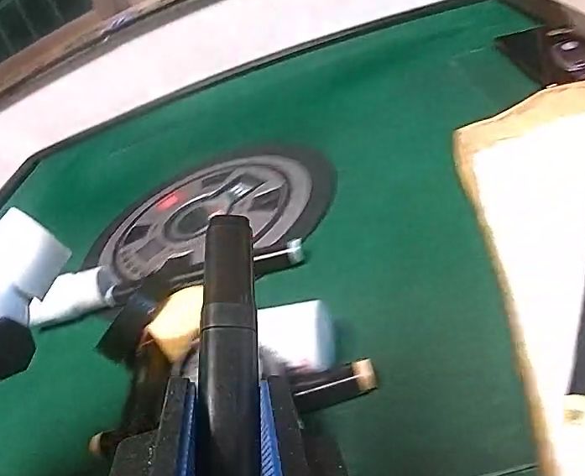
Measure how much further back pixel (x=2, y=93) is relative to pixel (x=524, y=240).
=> Approx. 43.7 in
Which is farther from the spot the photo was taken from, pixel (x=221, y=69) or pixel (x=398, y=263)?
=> Pixel (x=221, y=69)
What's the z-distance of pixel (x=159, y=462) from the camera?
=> Approx. 3.5 in
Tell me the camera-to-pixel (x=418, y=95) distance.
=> Approx. 18.8 in
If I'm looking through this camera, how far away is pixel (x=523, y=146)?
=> Approx. 12.1 in
